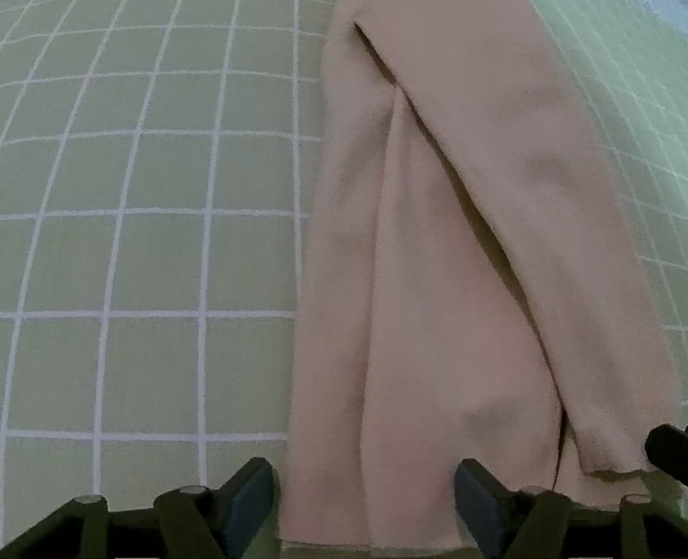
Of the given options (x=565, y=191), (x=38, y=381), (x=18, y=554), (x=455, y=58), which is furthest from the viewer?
(x=455, y=58)

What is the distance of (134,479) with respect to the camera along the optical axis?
0.463 ft

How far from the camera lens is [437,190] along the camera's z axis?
0.698 ft

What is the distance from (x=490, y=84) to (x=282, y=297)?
0.596 ft

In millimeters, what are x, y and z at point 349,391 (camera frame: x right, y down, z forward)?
(2, 39, 164)

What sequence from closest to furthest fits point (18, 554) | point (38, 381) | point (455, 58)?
point (18, 554) → point (38, 381) → point (455, 58)

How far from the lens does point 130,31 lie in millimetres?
239

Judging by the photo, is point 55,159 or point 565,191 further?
point 565,191

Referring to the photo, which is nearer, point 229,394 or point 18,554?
point 18,554

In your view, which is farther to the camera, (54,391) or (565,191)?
(565,191)

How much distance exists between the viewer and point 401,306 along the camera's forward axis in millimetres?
179

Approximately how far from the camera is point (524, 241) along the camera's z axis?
19.9cm

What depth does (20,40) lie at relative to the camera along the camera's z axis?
221 millimetres

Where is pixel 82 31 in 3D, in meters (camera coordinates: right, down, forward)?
(-0.156, -0.157, 0.232)

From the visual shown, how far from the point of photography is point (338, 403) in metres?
0.162

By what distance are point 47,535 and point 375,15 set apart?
304 mm

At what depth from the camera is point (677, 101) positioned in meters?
0.401

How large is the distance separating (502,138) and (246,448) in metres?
0.196

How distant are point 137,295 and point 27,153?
101 mm

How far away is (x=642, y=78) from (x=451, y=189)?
1.148ft

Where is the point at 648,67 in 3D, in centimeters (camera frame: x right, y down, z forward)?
(32.3, -24.7, 41.3)

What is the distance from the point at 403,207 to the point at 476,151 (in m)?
0.060

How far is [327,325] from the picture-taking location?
17.6 centimetres
